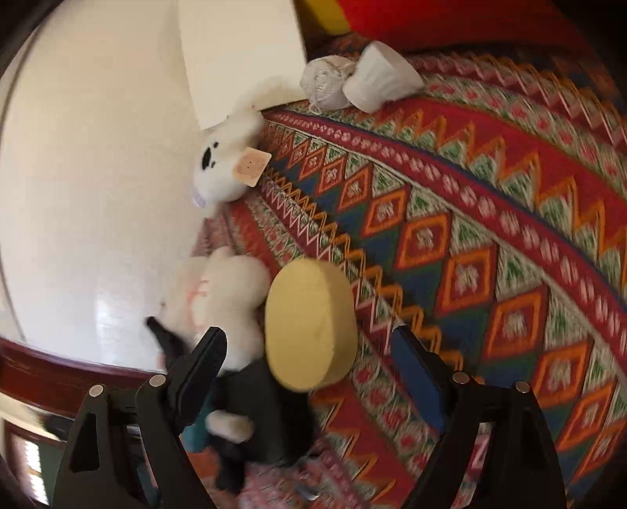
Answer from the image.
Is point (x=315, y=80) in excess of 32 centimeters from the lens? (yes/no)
no
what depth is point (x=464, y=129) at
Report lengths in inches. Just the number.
4.8
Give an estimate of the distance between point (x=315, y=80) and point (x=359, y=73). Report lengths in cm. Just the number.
5.3
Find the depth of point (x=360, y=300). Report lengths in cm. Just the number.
16.4
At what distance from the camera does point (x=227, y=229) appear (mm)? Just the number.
397
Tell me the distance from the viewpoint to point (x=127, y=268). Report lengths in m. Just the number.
0.603
